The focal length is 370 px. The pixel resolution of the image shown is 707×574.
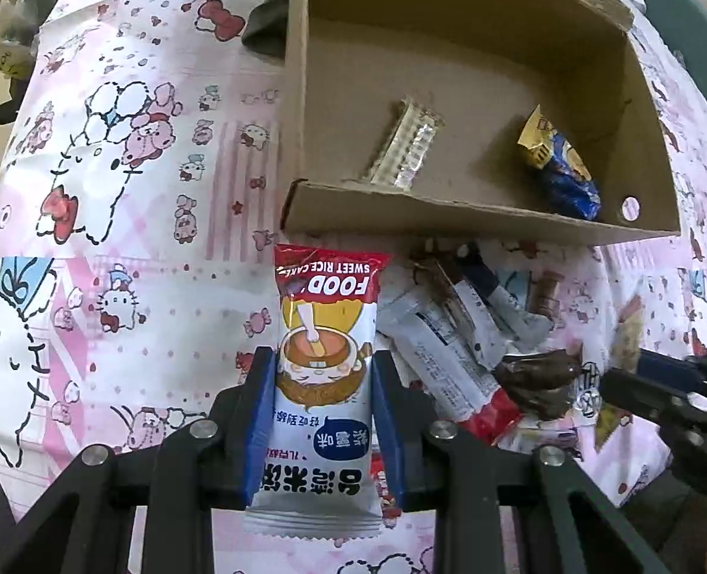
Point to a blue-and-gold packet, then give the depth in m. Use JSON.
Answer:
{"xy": [561, 166], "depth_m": 0.231}

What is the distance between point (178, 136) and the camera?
0.21 meters

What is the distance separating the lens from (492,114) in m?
0.26

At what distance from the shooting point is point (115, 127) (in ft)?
0.66

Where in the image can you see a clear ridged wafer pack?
(406, 148)

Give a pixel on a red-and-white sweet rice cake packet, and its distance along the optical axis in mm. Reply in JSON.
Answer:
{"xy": [325, 362], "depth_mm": 116}

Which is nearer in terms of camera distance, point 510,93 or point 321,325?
point 321,325

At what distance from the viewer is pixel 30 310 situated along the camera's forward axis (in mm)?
158

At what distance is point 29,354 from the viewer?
15.1 cm

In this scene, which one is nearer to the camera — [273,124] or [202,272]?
[202,272]

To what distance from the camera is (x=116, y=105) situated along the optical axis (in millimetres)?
204

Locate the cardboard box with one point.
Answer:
(439, 225)

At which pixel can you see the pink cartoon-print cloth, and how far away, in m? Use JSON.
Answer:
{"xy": [129, 219], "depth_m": 0.187}

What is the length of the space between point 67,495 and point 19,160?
279 mm

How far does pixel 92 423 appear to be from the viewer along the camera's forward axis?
0.15 metres

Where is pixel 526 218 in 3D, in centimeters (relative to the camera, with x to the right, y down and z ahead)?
(7.9, -3.0, 15.2)

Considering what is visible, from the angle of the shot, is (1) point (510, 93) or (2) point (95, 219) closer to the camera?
(2) point (95, 219)

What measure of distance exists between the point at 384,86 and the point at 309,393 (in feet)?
0.73

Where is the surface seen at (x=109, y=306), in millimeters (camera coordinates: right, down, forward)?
(-136, 13, 174)

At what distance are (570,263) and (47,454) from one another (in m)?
0.40

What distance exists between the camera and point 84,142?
19.3 centimetres

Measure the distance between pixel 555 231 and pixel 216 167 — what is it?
21.2 centimetres
